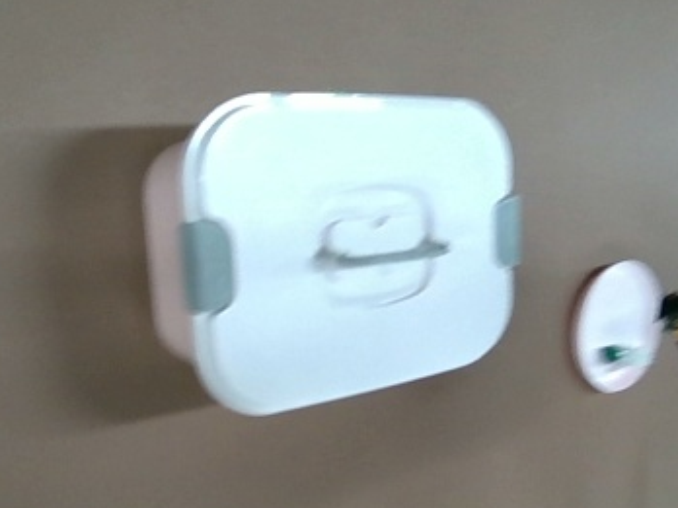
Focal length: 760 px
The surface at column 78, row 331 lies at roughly 63 centimeters from the camera.
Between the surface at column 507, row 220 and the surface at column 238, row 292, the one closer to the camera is the surface at column 238, row 292.
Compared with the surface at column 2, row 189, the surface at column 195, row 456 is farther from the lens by 11 centimeters.
